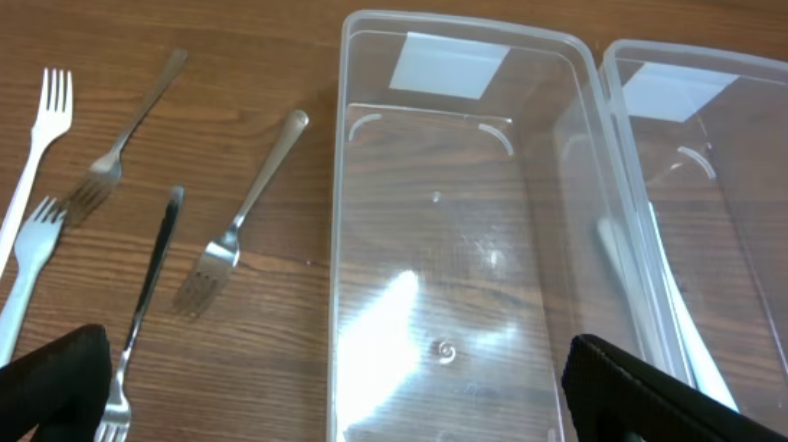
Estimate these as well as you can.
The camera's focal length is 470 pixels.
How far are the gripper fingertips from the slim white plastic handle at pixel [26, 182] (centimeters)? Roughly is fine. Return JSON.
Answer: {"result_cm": 35}
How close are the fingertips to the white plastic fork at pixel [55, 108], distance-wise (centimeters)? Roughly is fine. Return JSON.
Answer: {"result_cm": 38}
